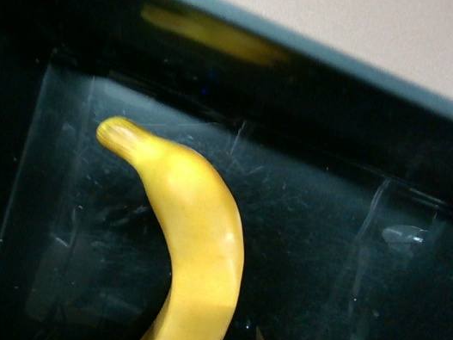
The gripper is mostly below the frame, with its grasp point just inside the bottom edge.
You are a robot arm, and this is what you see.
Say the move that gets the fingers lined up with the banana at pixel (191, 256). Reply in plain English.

The gripper is lined up with the banana at pixel (191, 256) once it moves 0.015 meters right and 0.041 meters up.

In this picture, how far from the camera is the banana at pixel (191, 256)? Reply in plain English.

The banana at pixel (191, 256) sits 0.152 meters from the camera.

